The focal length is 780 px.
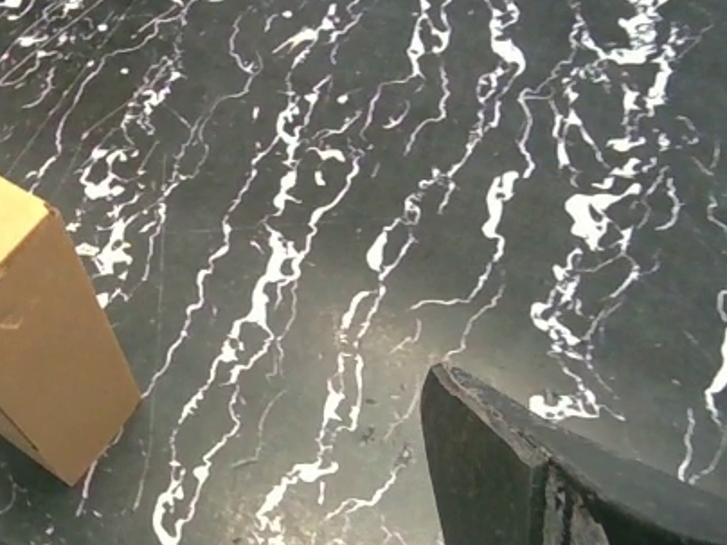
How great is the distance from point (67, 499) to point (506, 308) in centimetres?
26.5

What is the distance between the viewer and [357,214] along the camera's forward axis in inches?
19.19

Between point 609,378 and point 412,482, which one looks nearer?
point 412,482

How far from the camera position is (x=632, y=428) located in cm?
43.3

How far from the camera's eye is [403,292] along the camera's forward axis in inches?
18.23

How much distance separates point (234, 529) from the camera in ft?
1.274

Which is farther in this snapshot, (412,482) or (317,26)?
(317,26)

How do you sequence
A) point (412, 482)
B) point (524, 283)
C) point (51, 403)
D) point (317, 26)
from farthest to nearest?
1. point (317, 26)
2. point (524, 283)
3. point (412, 482)
4. point (51, 403)

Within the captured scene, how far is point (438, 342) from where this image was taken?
0.449 meters

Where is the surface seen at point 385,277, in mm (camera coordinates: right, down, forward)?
(11, 3, 467)

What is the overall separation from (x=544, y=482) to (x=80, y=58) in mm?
527

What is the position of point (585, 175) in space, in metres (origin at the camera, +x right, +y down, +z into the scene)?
(0.135, -0.060, 0.514)

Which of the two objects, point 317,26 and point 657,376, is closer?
point 657,376

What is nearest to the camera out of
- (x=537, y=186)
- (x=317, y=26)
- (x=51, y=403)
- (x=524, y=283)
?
(x=51, y=403)

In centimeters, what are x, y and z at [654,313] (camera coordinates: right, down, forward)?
(16.0, 2.4, 46.8)

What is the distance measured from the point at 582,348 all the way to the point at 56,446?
28.6 centimetres

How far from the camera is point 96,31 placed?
0.552 metres

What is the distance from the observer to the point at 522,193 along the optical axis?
19.83 inches

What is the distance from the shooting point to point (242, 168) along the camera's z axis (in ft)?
1.639

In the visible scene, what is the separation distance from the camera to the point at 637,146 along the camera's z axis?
52.7cm

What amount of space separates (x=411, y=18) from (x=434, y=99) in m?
0.078

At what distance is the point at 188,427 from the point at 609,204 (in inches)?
11.30

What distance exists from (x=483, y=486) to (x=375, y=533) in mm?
294
